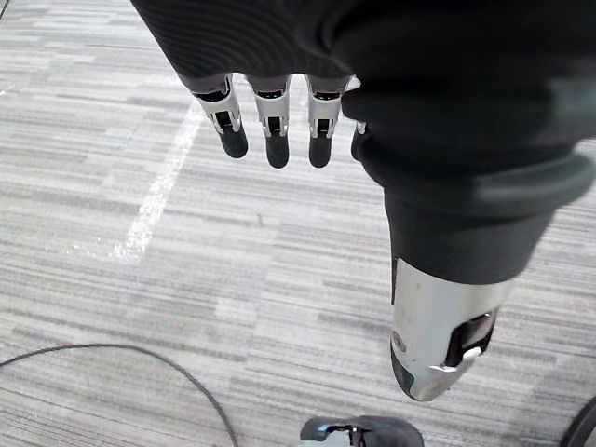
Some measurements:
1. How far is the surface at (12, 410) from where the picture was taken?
Close to 18 in.
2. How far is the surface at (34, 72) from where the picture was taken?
Close to 35 in.
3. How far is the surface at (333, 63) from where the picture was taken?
Close to 3 in.
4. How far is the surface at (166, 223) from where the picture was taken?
Close to 25 in.
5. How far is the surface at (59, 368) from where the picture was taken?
Close to 20 in.
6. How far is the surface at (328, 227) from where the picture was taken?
Close to 24 in.
